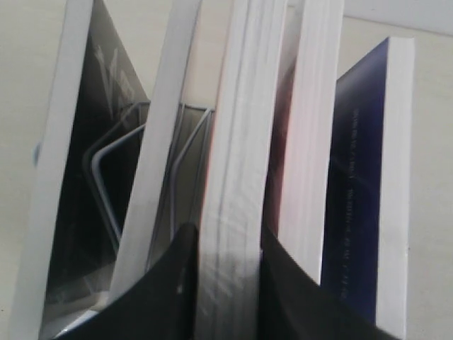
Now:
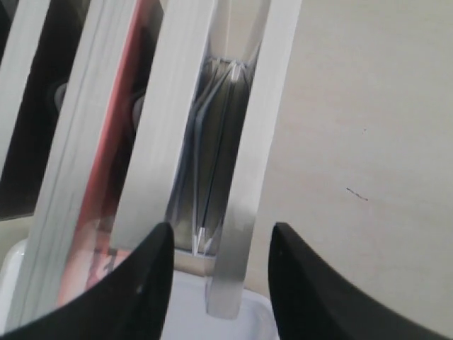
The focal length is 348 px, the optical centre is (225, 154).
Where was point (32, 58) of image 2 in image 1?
[168, 149]
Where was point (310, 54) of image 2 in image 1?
hidden
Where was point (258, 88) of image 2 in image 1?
[387, 168]
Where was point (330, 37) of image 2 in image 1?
hidden
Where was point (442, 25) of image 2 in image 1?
out of view
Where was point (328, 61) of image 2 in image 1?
hidden
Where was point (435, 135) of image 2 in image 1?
out of view
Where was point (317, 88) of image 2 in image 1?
hidden
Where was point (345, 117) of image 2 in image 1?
hidden
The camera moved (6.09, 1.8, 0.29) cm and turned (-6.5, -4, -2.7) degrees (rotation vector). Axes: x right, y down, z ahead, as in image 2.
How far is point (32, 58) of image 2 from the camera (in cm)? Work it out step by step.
Match in image 1: (168, 149)
Lens distortion: small
Corrected for the turn = (168, 149) rotated by (6.5, 4, 2.7) degrees = (194, 107)
Shift in x = 194 − 32 = 162 px
Pixels from centre = 194 − 225 = -31 px
Depth = (focal length × move right − pixels from centre × move ahead) / shift = (348 × 6.09 − (-31) × 0.29) / 162 = (2119.32 − (-8.99)) / 162 = 2128.31 / 162 = 13.1 cm
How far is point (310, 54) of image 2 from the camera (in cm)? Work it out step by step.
Match in image 1: hidden, so can't triangulate
Depth by eye ≈ 34.4 cm
